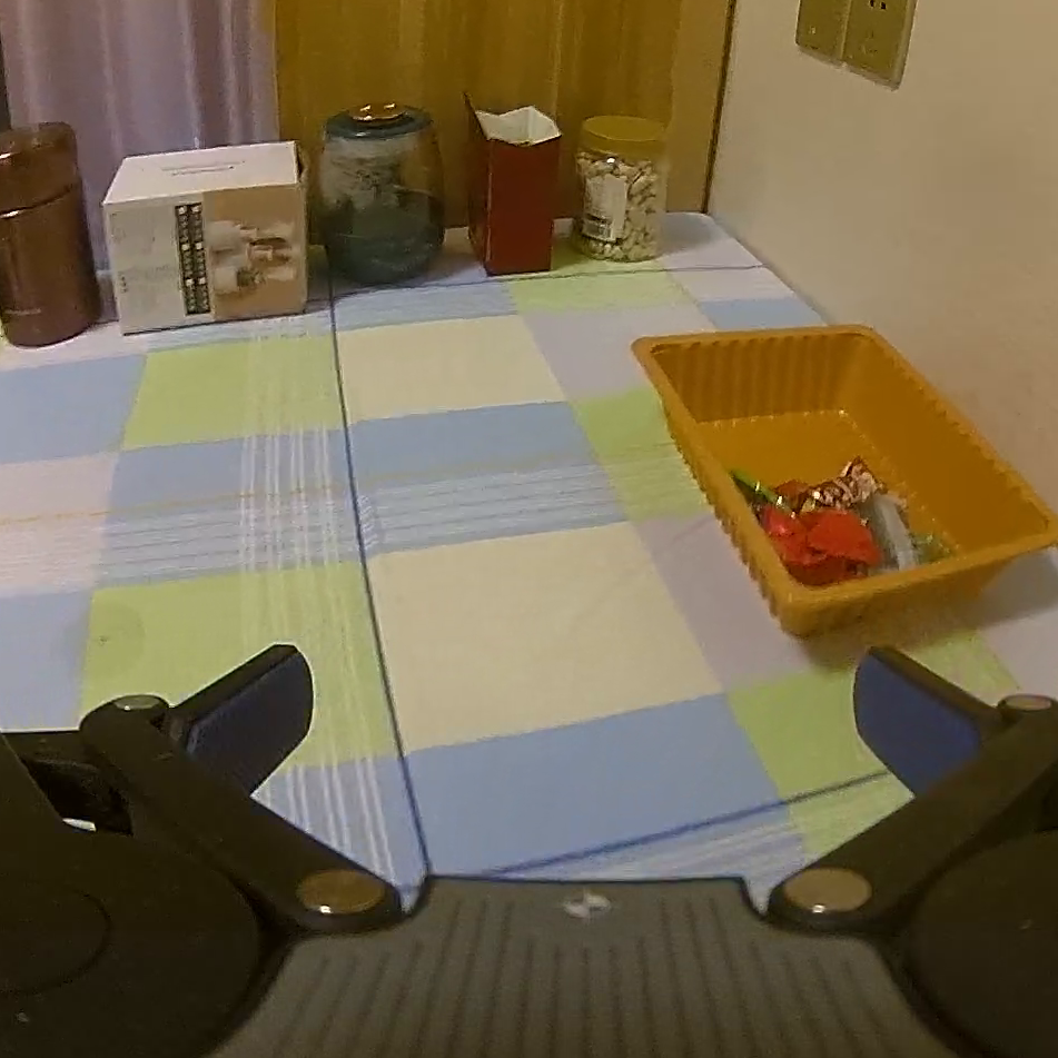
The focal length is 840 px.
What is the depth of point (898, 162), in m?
0.666
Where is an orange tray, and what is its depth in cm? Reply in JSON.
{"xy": [775, 407], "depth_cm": 65.9}
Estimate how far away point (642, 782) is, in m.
0.394
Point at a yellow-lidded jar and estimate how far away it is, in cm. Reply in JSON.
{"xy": [621, 161], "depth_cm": 81.6}
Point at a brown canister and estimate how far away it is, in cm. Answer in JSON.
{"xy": [28, 176], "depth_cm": 59.4}
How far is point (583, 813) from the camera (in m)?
0.378
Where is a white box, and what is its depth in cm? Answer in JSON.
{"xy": [207, 237], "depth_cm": 67.7}
